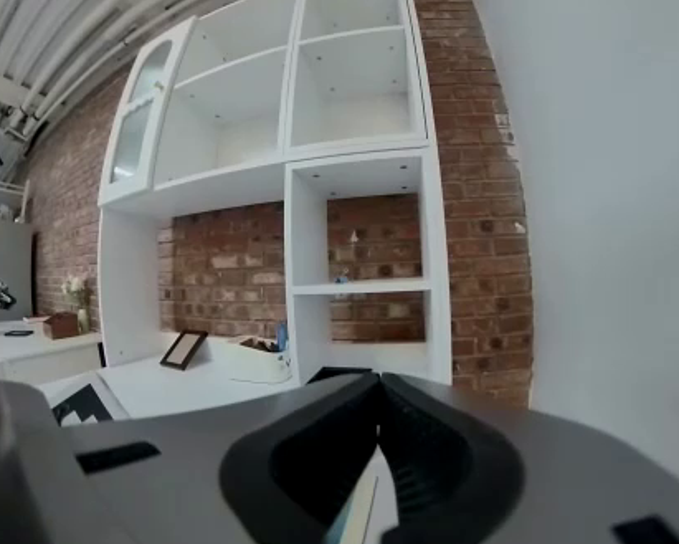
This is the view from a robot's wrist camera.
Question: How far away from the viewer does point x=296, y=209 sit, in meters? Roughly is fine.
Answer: It's roughly 0.49 m from the lens.

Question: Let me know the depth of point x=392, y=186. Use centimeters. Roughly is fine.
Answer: It's 57 cm away.

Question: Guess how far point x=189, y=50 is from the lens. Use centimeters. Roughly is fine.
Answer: 59 cm, roughly.

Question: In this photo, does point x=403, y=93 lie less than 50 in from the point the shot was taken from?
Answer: Yes

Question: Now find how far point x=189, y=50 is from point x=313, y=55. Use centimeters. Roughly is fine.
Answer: My estimate is 47 cm.

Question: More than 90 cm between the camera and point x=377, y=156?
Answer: No

